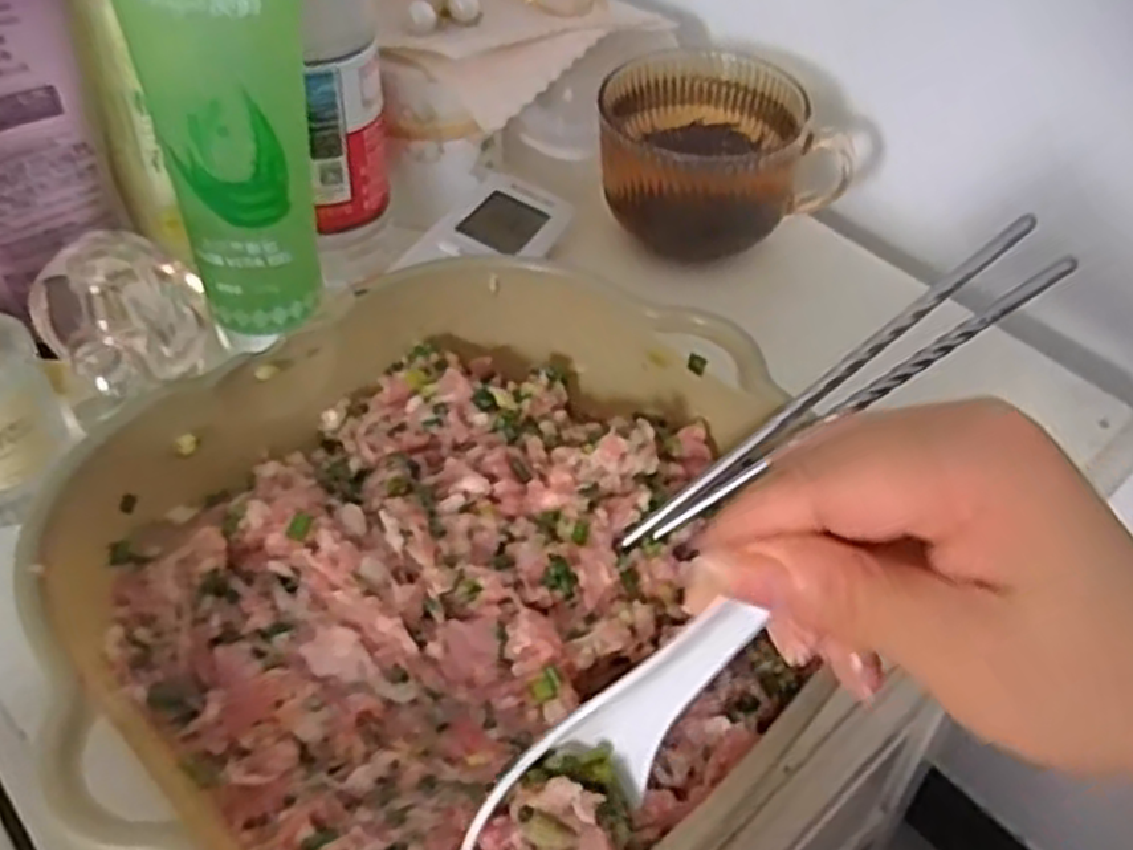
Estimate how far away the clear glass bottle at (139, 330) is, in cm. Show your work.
Opposite edges: (82, 235), (159, 388)
True size ≈ 6.6 cm
Size in pixels = √((159 - 82)² + (388 - 235)²) = 171 px
Focal length ≈ 1060 px
Distance from the camera = focal length × true size / size in pixels = 1060 × 6.6 / 171 = 40.9 cm
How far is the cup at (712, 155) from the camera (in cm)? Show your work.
Opposite edges: (598, 151), (856, 151)
True size ≈ 13.3 cm
Size in pixels = 856 - 598 = 258 px
Distance from the camera = focal length × true size / size in pixels = 1060 × 13.3 / 258 = 54.6 cm
